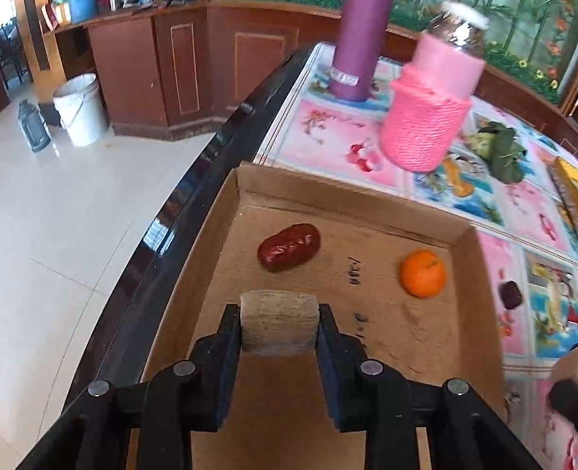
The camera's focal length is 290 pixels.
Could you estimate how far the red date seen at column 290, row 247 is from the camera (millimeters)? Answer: roughly 191 millimeters
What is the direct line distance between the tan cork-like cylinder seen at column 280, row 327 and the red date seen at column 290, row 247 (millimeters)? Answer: roughly 86 millimeters
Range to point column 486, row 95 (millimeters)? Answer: roughly 979 millimeters
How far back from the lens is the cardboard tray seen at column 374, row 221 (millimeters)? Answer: roughly 229 millimeters
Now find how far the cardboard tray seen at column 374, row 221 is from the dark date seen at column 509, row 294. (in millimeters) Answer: roughly 151 millimeters
